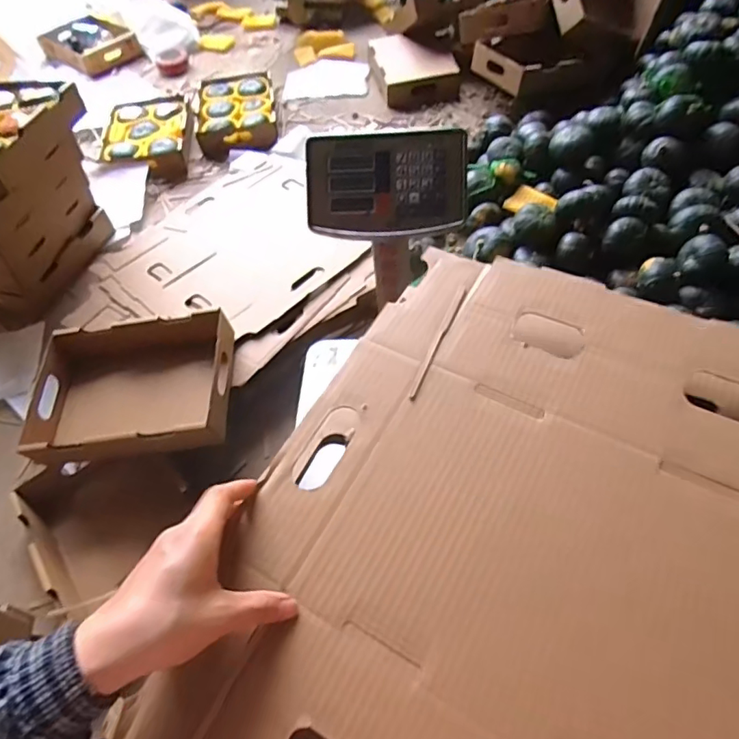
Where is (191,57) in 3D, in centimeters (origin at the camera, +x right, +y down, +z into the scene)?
(-57.8, -101.2, 167.9)

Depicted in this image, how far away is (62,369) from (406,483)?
2.402 ft

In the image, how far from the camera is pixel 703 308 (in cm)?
91.0

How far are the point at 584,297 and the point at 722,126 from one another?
0.843 metres

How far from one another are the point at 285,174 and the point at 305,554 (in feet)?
3.232

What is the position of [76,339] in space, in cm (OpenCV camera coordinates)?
(-49.6, -5.0, 87.9)

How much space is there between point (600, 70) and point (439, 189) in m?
0.823

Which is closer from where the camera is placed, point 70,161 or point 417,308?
point 417,308

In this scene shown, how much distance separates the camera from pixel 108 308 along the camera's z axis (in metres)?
0.996

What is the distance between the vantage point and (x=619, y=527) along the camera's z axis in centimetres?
36.5

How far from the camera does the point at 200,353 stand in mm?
857

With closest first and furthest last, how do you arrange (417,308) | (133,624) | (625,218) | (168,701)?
(133,624)
(168,701)
(417,308)
(625,218)

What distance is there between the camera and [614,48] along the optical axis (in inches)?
47.00

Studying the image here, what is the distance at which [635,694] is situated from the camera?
31.6cm

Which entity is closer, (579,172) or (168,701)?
(168,701)

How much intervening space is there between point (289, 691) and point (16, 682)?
6.05 inches

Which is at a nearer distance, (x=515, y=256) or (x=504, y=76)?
(x=515, y=256)

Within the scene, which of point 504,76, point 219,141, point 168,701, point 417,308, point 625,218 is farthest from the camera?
point 219,141

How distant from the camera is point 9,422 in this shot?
0.969 meters

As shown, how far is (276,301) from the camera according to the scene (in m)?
0.953

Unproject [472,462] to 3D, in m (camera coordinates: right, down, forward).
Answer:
(0.078, 0.071, 0.394)

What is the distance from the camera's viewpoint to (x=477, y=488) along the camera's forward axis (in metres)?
0.386

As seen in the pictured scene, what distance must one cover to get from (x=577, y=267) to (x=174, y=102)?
1.173 meters
